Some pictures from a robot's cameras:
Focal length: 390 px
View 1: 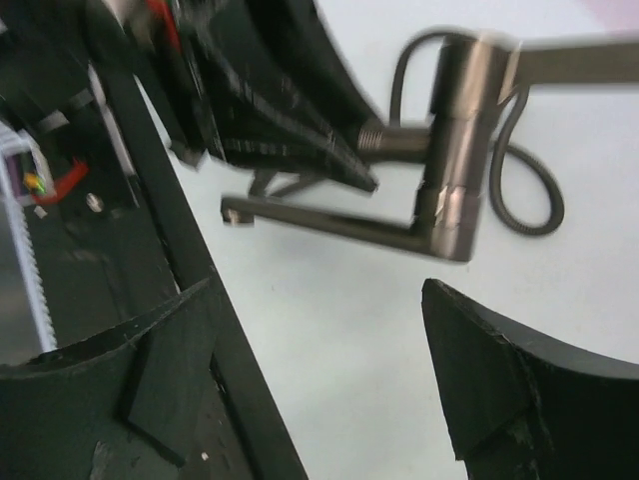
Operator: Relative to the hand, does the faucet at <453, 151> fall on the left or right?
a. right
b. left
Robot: a
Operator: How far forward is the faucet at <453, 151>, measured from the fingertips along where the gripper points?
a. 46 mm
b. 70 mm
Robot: a
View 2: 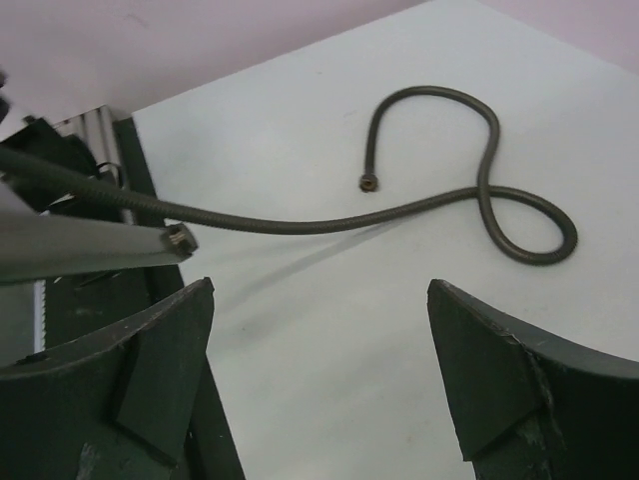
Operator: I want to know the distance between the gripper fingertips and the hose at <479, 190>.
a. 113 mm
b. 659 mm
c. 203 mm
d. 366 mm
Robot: d
